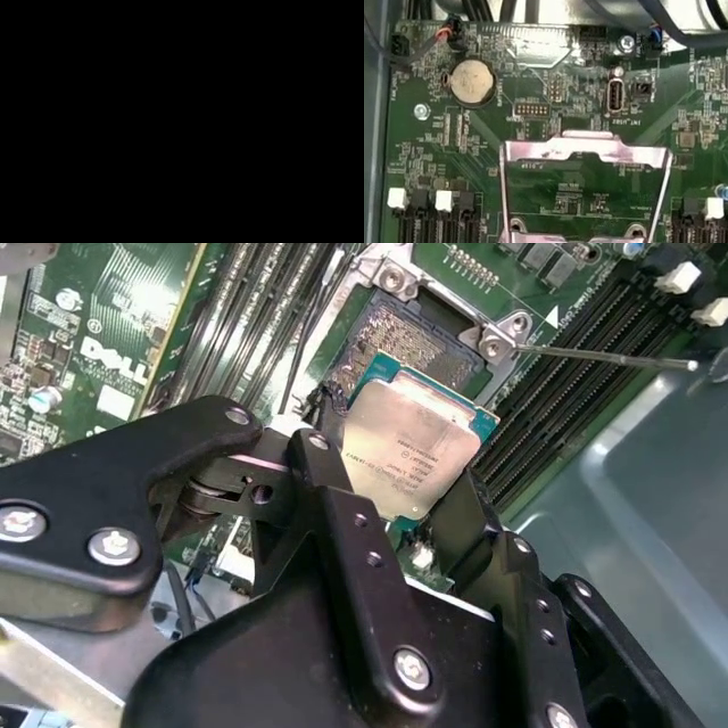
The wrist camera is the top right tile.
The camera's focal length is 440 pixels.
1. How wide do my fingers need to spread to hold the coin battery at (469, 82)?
About 2.3 cm, judging by the image.
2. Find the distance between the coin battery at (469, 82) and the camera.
Approximately 20.1 cm.
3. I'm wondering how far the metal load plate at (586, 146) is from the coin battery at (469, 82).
Just about 7.5 cm.
